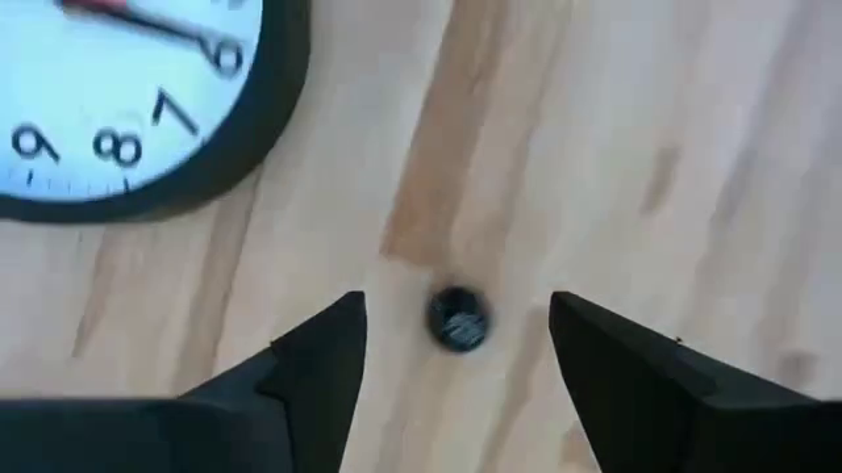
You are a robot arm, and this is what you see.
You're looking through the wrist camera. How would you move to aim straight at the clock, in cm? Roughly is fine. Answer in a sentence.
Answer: Slide 14 centimetres to the left and 6 centimetres up.
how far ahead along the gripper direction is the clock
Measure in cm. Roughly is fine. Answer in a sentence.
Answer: The clock is 12 centimetres ahead.
